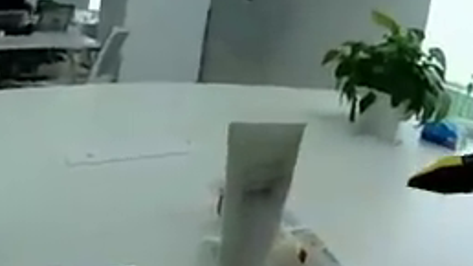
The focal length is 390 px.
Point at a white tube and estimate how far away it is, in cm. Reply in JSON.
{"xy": [263, 149], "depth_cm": 24.6}
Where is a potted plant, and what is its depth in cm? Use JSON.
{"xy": [389, 79], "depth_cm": 98.7}
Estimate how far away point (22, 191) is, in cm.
47.9
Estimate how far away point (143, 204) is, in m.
0.510
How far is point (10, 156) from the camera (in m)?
0.570
